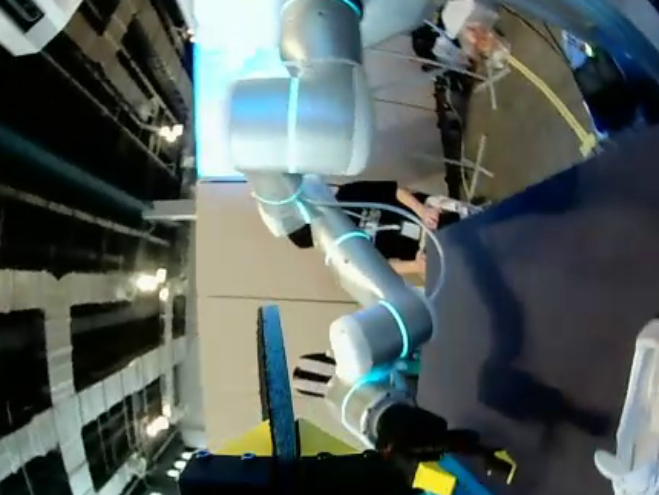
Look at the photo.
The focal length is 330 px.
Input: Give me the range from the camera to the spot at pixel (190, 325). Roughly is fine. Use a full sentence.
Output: The distance from the camera to the spot at pixel (190, 325) comes out to 6.0 m.
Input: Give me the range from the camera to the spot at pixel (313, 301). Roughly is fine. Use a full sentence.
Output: The distance from the camera to the spot at pixel (313, 301) comes out to 2.2 m.
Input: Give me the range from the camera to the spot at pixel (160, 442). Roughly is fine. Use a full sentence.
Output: The distance from the camera to the spot at pixel (160, 442) comes out to 5.1 m.
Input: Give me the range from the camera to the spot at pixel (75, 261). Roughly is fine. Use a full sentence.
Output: The distance from the camera to the spot at pixel (75, 261) comes out to 3.5 m.
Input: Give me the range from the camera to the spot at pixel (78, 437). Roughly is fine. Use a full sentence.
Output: The distance from the camera to the spot at pixel (78, 437) comes out to 2.9 m.
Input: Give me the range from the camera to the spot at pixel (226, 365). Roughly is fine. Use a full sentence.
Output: The distance from the camera to the spot at pixel (226, 365) comes out to 2.2 m.
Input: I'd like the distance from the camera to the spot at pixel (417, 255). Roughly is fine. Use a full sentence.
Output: The camera sees the spot at pixel (417, 255) at a depth of 1.6 m.
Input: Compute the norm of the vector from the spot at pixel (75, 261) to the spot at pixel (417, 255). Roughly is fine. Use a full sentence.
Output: The direct distance between the spot at pixel (75, 261) and the spot at pixel (417, 255) works out to 4.4 m.
